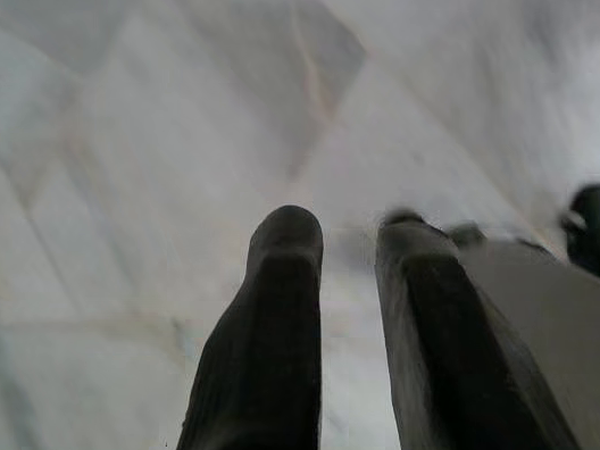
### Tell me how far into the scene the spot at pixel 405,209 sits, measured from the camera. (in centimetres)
61.5 centimetres from the camera.

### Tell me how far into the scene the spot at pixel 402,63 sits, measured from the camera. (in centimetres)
59.3 centimetres from the camera.

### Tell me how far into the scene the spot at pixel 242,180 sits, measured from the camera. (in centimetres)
64.4 centimetres from the camera.

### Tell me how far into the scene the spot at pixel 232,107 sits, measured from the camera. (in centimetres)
63.4 centimetres from the camera.

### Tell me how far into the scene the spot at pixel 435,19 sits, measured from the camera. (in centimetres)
58.1 centimetres from the camera.

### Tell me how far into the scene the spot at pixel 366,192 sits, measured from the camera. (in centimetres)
62.0 centimetres from the camera.

